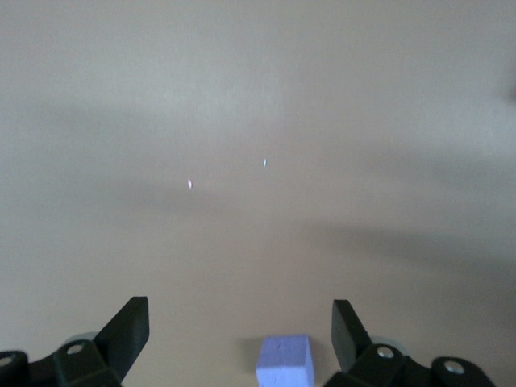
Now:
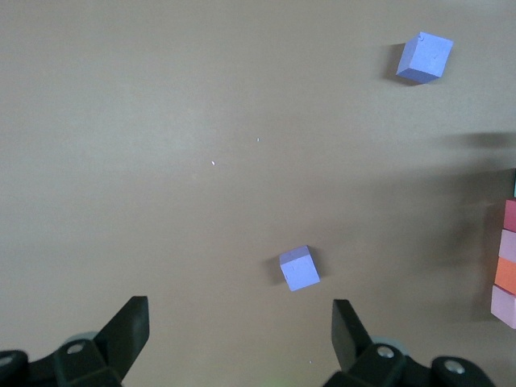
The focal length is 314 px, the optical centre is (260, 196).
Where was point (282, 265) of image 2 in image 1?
[259, 369]
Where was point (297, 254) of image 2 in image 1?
[288, 355]
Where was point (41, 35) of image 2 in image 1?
out of view
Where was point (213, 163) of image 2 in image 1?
[190, 182]
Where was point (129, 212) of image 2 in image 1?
[66, 223]
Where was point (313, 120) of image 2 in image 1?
[365, 149]
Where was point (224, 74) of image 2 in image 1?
[230, 42]
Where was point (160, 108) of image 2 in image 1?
[123, 80]
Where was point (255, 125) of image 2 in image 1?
[266, 137]
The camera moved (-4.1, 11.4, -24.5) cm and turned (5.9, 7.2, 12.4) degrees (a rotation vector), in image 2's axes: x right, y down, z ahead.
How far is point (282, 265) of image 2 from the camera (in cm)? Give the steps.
Same point in image 1: (259, 369)
Lens distortion: small
Corrected for the turn = (259, 369) rotated by (-5.9, -7.2, -12.4) degrees = (262, 414)
Shift in y = 414 − 265 = 149 px
Pixels from centre = 414 − 196 = 218 px
Depth = (focal length × move down − pixels from centre × move ahead) ÷ shift = (314 × 11.4 − 218 × (-24.5)) ÷ 149 = (3579.6 − (-5341)) ÷ 149 = 8920.6 ÷ 149 = 59.9 cm
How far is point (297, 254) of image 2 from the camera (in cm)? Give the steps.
Same point in image 1: (288, 355)
Lens distortion: small
Corrected for the turn = (288, 355) rotated by (-5.9, -7.2, -12.4) degrees = (288, 390)
Shift in y = 390 − 254 = 136 px
Pixels from centre = 390 − 196 = 194 px
Depth = (focal length × move down − pixels from centre × move ahead) ÷ shift = (314 × 11.4 − 194 × (-24.5)) ÷ 136 = (3579.6 − (-4753)) ÷ 136 = 8332.6 ÷ 136 = 61.3 cm
